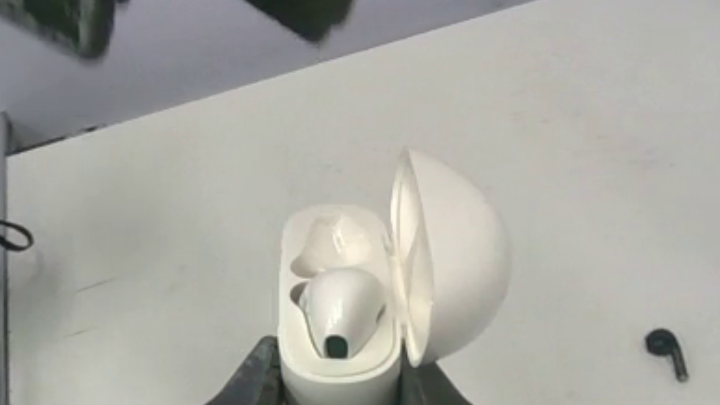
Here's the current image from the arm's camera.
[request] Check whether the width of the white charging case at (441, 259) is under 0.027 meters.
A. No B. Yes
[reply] A.
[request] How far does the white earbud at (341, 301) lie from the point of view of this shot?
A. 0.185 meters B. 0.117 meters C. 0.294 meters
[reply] B.
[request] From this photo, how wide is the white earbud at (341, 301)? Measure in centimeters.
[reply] 1.3 centimeters
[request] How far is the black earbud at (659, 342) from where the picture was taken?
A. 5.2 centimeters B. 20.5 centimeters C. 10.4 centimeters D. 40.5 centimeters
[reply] D.
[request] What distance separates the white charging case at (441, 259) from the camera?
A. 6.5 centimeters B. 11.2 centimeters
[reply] B.
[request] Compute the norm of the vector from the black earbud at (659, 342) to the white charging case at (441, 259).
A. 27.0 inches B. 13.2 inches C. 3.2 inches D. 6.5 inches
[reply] B.
